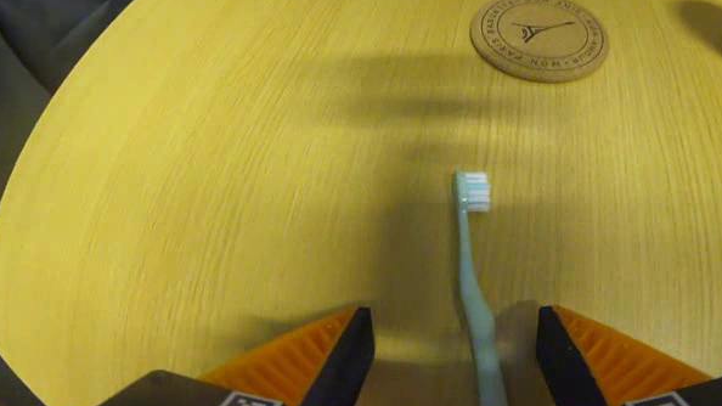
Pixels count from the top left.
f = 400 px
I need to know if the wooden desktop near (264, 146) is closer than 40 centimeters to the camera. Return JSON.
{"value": true}
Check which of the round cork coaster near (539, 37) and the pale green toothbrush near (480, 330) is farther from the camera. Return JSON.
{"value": "round cork coaster"}
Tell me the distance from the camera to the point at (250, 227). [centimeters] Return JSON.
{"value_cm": 19.8}
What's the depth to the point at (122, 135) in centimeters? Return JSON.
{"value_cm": 25.4}
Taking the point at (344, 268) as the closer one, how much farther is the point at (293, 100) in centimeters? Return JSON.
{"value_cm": 5.0}
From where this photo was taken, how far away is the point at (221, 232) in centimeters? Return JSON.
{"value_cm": 20.1}
